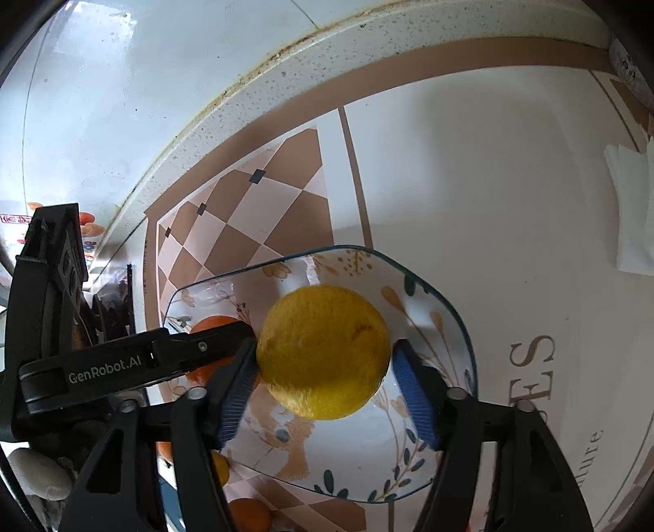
In terms of distance from the camera, does the spot at pixel [193, 162] exceed the blurred yellow fruit at [323, 352]? Answer yes or no.
Yes.
More than 20 centimeters between the camera and the spot at pixel [390, 188]? Answer yes or no.
No.
I want to know how far the spot at pixel [388, 136] is from the camera. Give it in cm. Leave out the unit.
14
Estimate the distance from the camera to the spot at pixel [456, 268]. Give it in cm. Leave out the unit.
12
What's the camera's distance to the spot at pixel [210, 477]? Give it in cm. Leave out the unit.
4
